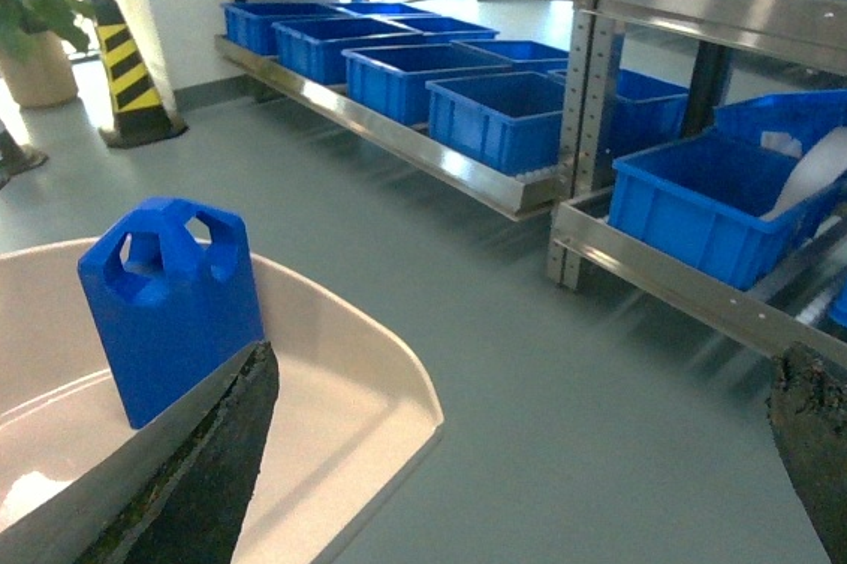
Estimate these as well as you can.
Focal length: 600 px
<question>Work out how much the end effector should move sideways and vertically to point at the tray @ [334, 412]. (in cm) Round it. Tell me briefly.</question>
<answer>Adjust 6 centimetres left and 12 centimetres down.</answer>
<question>What's the approach-axis offset to the tray @ [334, 412] from the fingertips? (in cm) Round it. Tell me briefly.</question>
<answer>About 10 centimetres.</answer>
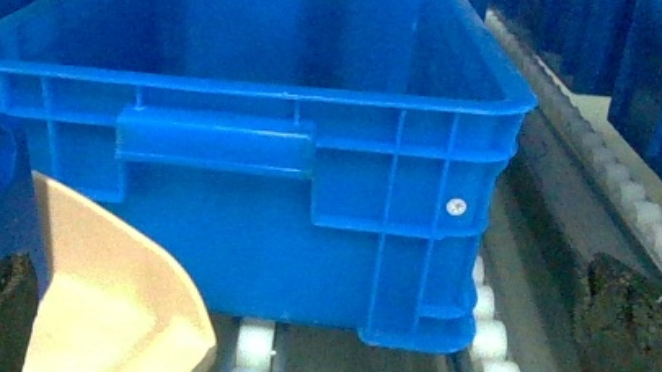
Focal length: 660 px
<question>Work out how much the end effector should move sideways and vertically to point at the white rollers @ [491, 354]. (in cm) Round it. Tell me briefly.</question>
<answer>Adjust 14 centimetres right and 25 centimetres down.</answer>
<question>What's the approach-axis offset to the white rollers @ [491, 354] from the fingertips? (in cm) Round it. Tell me briefly.</question>
<answer>About 20 centimetres.</answer>
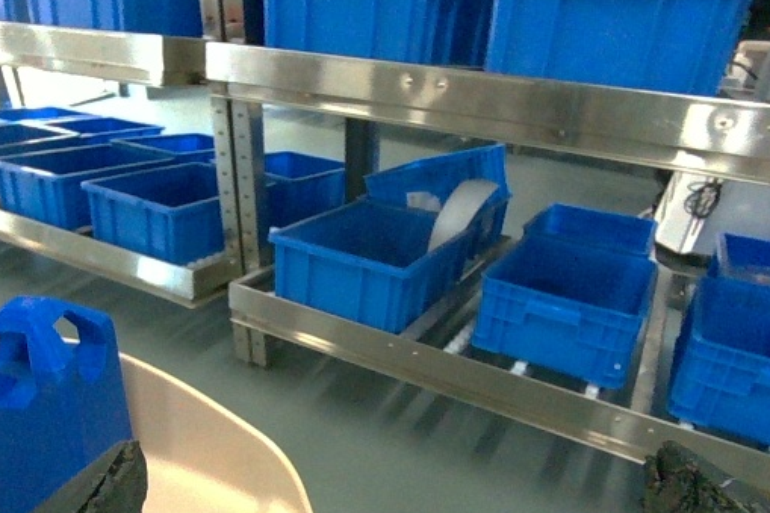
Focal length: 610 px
<question>Work out how much the end effector should move sideways and vertically to point at the tray @ [203, 512]. (in cm) Round it. Tell me briefly.</question>
<answer>Adjust 6 centimetres left and 12 centimetres down.</answer>
<question>What's the approach-axis offset to the tray @ [203, 512] from the fingertips? (in cm) Round it. Tell me briefly.</question>
<answer>About 10 centimetres.</answer>
